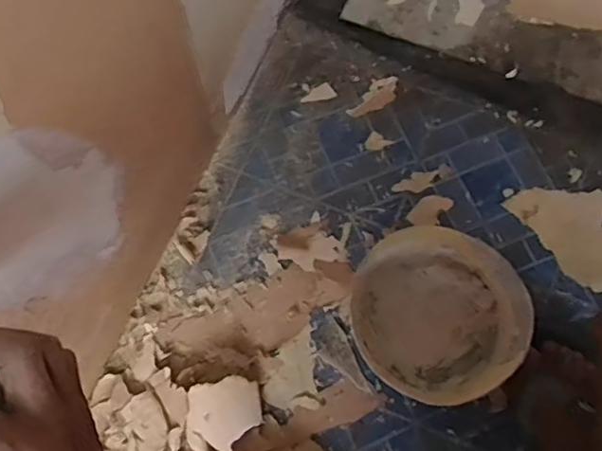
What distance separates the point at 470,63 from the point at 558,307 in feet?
1.10

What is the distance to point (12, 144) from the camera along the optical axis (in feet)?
1.26

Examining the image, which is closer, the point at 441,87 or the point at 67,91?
the point at 67,91

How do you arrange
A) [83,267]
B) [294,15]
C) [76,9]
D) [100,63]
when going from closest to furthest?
[76,9] < [100,63] < [83,267] < [294,15]

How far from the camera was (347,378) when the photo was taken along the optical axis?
2.254ft

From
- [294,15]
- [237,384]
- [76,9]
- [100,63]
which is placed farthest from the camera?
[294,15]

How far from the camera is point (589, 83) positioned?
0.80m

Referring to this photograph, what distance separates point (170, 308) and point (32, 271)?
26.2cm

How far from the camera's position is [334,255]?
28.74 inches

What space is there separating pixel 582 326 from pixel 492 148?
0.24 meters

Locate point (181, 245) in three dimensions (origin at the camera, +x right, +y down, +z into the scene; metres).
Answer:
(-0.143, 0.024, 0.734)

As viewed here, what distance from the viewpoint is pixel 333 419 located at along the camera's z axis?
67.3cm

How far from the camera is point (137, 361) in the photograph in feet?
2.26

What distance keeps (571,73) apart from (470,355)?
16.09 inches

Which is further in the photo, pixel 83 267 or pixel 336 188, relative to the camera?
pixel 336 188

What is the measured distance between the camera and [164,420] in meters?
0.66

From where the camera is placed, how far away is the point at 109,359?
0.69 metres

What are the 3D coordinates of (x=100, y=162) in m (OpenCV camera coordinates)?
(-0.164, -0.052, 0.503)

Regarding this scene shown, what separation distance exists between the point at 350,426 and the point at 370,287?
0.517 feet

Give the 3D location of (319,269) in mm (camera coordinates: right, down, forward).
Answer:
(21, 52, 720)

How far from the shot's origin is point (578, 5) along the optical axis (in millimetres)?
847

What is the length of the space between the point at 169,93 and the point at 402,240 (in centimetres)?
30.5

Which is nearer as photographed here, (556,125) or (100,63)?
(100,63)
